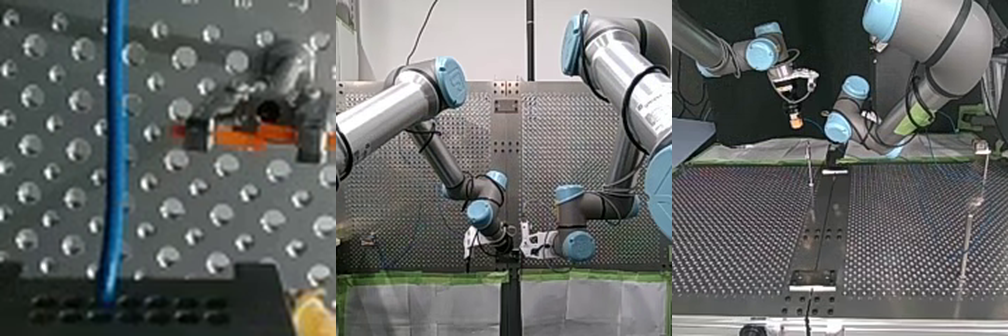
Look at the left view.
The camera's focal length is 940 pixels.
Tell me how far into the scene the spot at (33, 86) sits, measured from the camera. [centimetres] 37.7 centimeters
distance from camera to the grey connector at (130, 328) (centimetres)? 12.7 centimeters
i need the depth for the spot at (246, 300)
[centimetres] 13.4 centimeters
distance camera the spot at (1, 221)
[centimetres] 39.0 centimeters
